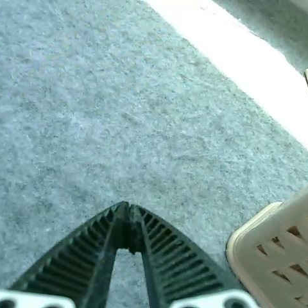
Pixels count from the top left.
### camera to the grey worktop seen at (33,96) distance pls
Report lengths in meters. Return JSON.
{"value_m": 0.221}

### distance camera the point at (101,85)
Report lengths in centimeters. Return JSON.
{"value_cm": 24.2}

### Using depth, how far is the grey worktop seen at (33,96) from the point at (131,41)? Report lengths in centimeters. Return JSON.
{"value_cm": 11.4}

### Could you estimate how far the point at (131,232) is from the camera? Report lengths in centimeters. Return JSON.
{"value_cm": 11.9}

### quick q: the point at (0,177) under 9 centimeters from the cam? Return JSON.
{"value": false}

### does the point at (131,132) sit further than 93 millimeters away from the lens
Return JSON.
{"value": true}

